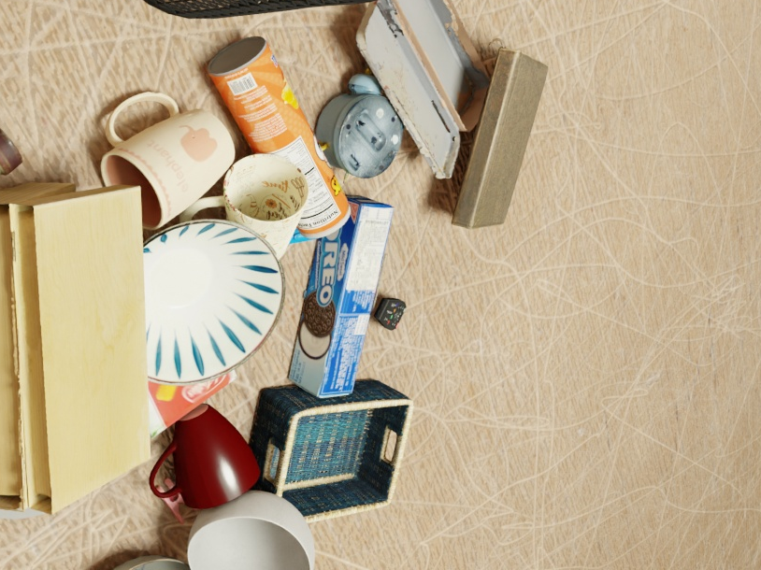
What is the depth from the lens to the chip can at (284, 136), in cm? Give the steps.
Opposite edges: (230, 44), (332, 234)
Actual size across the line of sight ≈ 21.7 cm
Size in pixels = √((332 - 230)² + (234 - 44)²) = 216 px
Focal length ≈ 860 px
Depth = focal length × actual size / size in pixels = 860 × 21.7 / 216 = 86.4 cm
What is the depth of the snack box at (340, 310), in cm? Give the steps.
Opposite edges: (361, 196), (313, 395)
Actual size across the line of sight ≈ 23.1 cm
Size in pixels = √((361 - 313)² + (395 - 196)²) = 205 px
Depth = focal length × actual size / size in pixels = 860 × 23.1 / 205 = 96.9 cm
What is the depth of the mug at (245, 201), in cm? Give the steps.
Opposite edges: (187, 207), (289, 246)
Actual size across the line of sight ≈ 10.7 cm
Size in pixels = √((289 - 187)² + (246 - 207)²) = 109 px
Depth = focal length × actual size / size in pixels = 860 × 10.7 / 109 = 84.4 cm
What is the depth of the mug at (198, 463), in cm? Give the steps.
Opposite edges: (155, 496), (241, 435)
Actual size across the line of sight ≈ 11.0 cm
Size in pixels = √((241 - 155)² + (496 - 435)²) = 105 px
Depth = focal length × actual size / size in pixels = 860 × 11.0 / 105 = 90.1 cm
